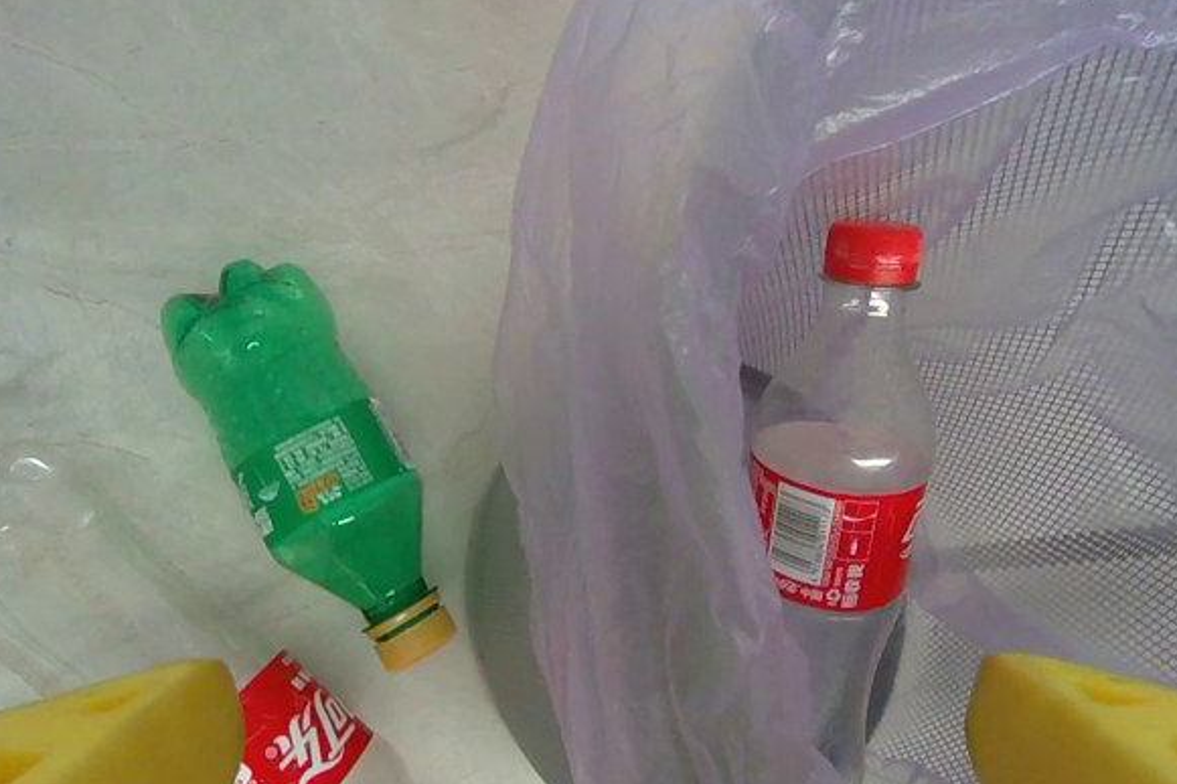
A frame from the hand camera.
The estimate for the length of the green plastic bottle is 0.162 meters.
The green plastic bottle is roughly 0.056 meters across.
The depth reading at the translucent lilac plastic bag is 0.187 meters.
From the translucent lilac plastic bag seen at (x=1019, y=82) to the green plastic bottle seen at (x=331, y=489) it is 0.241 meters.
